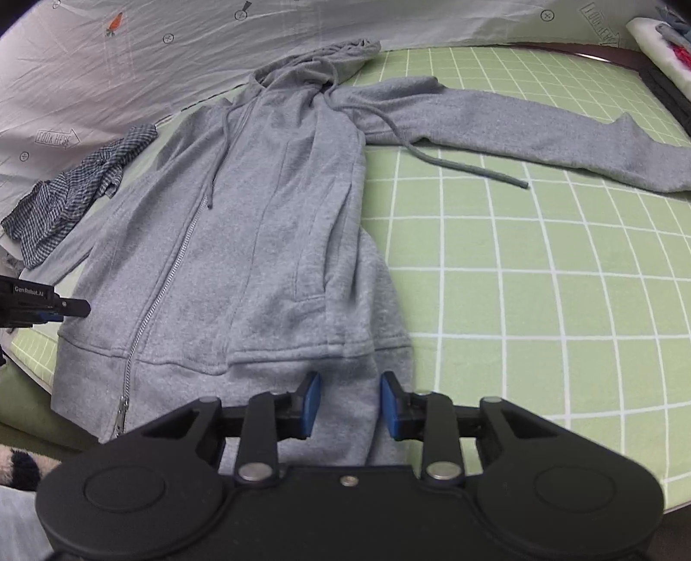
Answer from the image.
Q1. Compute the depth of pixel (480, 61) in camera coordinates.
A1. 372mm

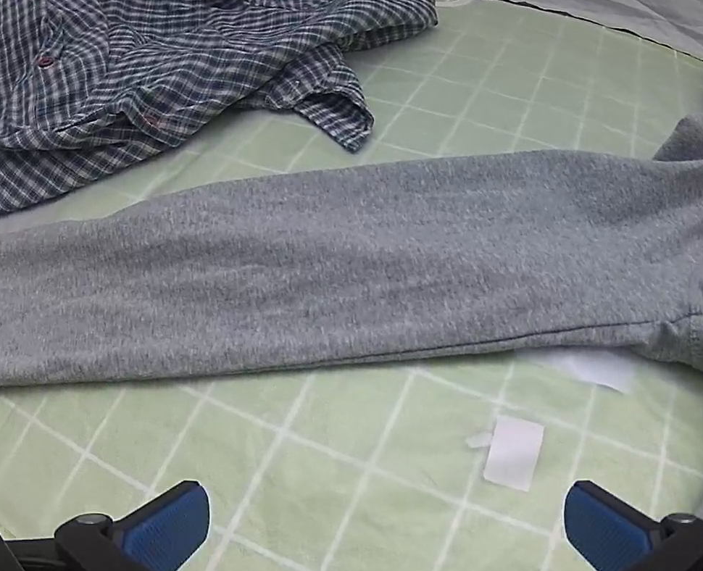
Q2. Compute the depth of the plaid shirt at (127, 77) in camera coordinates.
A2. 342mm

